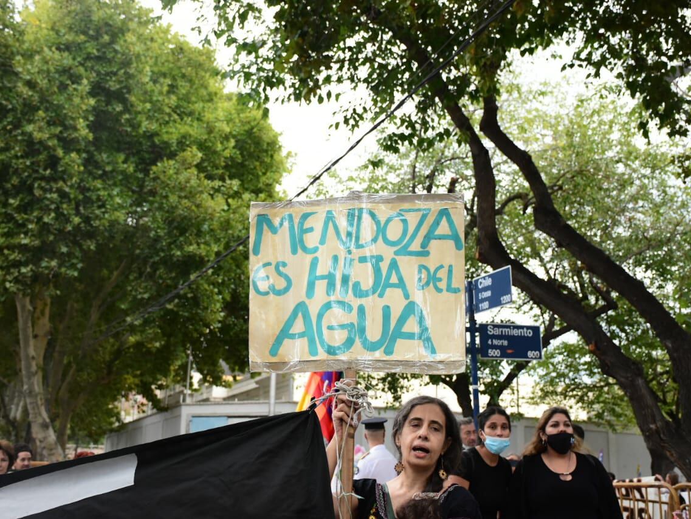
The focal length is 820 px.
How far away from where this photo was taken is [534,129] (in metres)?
18.1

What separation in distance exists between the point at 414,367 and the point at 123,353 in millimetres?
21153

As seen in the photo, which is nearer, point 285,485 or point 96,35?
point 285,485

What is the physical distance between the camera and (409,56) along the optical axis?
9.57m

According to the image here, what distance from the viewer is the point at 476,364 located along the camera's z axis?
806 centimetres

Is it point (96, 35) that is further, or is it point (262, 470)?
point (96, 35)

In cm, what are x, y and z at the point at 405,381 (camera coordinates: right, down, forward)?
(155, 316, 2123)

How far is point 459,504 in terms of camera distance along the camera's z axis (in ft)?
10.1

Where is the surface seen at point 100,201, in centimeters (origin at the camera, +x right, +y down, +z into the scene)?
(-458, -109, 1528)

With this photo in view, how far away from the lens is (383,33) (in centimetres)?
949

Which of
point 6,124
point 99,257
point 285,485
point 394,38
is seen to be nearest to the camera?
point 285,485

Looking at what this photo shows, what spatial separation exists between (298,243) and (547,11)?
5.15 meters

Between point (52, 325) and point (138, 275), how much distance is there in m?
4.06

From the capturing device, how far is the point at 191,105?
18.5 metres

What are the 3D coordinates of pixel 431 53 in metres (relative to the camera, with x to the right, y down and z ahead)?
(0.98, -2.33, 9.26)

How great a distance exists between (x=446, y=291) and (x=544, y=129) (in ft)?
49.8

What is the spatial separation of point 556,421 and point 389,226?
190 cm

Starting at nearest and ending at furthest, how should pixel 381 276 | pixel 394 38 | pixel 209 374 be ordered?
pixel 381 276, pixel 394 38, pixel 209 374

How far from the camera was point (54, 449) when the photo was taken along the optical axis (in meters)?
15.9

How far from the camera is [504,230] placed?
59.4ft

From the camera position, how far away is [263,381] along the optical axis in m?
36.8

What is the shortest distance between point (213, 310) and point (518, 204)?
717 centimetres

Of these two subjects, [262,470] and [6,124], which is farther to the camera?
[6,124]
